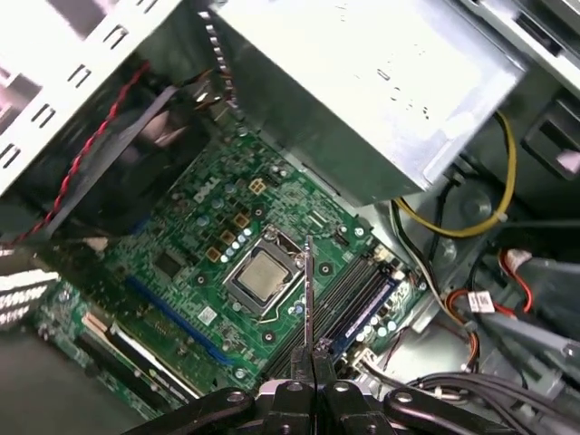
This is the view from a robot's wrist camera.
### Along the viewing direction, how far away is the processor socket (cm)? Roughly is fine.
~30 cm.

### how wide would u say the processor socket is
[cm] Roughly is fine.
~5 cm.

### Determine the length of the processor socket. [cm] Roughly is fine.
~7 cm.

